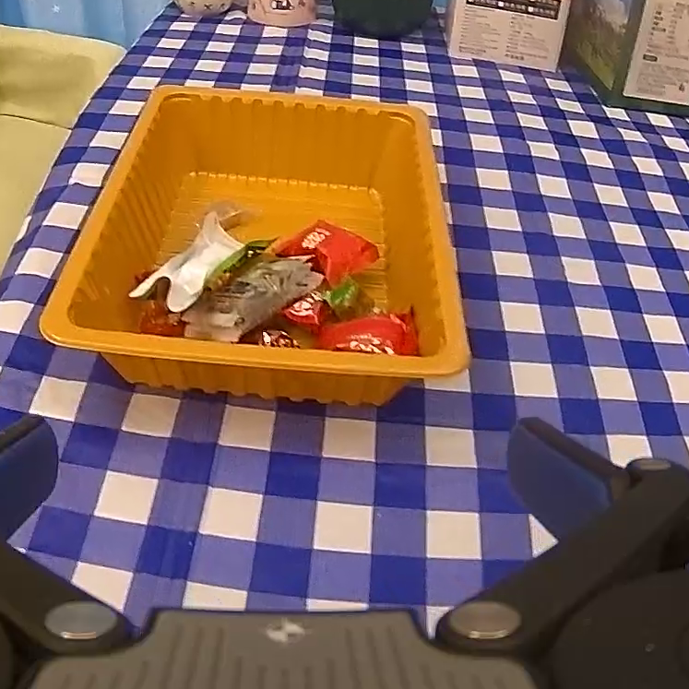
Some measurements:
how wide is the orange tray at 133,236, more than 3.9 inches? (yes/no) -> Yes.
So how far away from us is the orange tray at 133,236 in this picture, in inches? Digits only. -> 17.0
